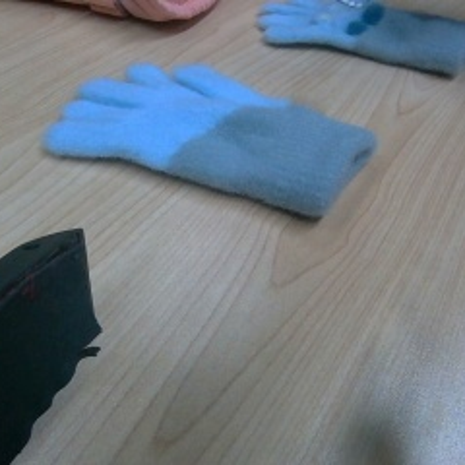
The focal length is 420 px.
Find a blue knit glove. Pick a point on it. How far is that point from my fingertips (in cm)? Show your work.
Where the fingertips would meet: pixel (293, 260), depth ≈ 11.4 cm
Blue knit glove: pixel (185, 123), depth ≈ 17.7 cm
Forward = object depth − fingertip depth = 17.7 − 11.4 = 6.3 cm
Right of the fingertips ≈ -4.0 cm
Down from the fingertips ≈ -5.4 cm
Total distance = √(forward² + right² + down²) = √(6.3² + (-4.0)² + (-5.4)²) = 9.2 cm
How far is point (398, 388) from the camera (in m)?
0.122
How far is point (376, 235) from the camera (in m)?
0.161
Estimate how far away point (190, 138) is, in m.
0.172
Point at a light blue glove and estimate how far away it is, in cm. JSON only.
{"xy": [419, 41], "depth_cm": 25.1}
